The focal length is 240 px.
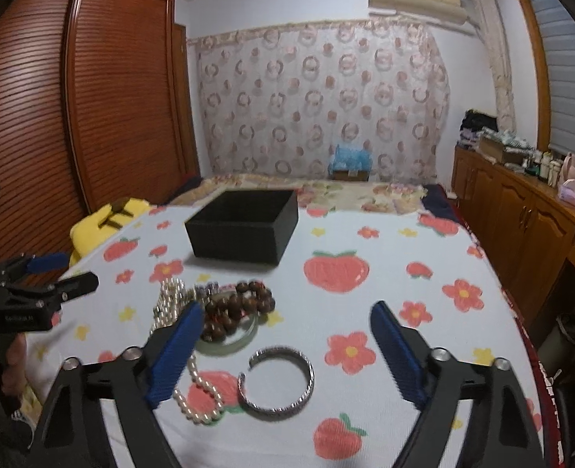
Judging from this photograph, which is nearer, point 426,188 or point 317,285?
point 317,285

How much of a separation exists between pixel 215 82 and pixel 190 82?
27.2cm

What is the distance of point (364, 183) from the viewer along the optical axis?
1.383 m

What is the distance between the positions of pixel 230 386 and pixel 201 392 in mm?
26

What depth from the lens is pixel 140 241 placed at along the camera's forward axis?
395 millimetres

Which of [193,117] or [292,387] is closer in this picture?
[292,387]

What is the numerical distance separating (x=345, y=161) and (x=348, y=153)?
8.3cm

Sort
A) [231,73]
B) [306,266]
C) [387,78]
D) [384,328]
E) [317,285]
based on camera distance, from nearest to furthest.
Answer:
1. [384,328]
2. [317,285]
3. [306,266]
4. [387,78]
5. [231,73]

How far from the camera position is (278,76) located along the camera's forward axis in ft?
5.972

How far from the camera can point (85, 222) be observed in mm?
572

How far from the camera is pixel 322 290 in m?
0.258

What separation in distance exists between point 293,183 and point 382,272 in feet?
4.163

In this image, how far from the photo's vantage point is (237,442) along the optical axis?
0.396ft

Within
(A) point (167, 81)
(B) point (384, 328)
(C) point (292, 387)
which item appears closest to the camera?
(B) point (384, 328)

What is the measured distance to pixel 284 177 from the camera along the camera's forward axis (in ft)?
7.460

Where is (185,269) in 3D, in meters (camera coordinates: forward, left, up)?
(0.312, 0.141, -0.048)

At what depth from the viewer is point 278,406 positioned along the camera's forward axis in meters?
0.147

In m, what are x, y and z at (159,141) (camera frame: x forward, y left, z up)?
(1.143, 0.708, 0.519)

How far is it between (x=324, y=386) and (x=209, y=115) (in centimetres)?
248.2

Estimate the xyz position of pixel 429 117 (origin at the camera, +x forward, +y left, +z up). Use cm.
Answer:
(164.7, -121.7, 100.7)

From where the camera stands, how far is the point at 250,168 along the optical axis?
2.312 m

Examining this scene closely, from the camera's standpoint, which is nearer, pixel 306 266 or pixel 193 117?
pixel 306 266

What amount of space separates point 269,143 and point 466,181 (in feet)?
5.870
